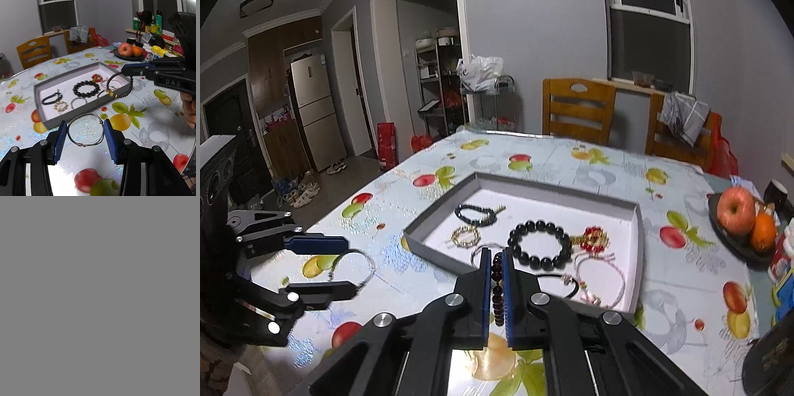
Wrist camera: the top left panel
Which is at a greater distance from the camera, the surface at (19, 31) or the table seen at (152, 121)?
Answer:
Between the surface at (19, 31) and the table seen at (152, 121), the greater distance from the camera belongs to the surface at (19, 31).
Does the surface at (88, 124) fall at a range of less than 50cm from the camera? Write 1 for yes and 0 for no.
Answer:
1
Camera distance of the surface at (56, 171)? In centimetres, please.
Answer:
The surface at (56, 171) is at a depth of 15.6cm.
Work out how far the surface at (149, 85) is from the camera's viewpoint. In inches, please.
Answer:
The distance from the camera to the surface at (149, 85) is 14.5in.
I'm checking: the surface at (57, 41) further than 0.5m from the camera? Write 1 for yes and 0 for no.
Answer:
1
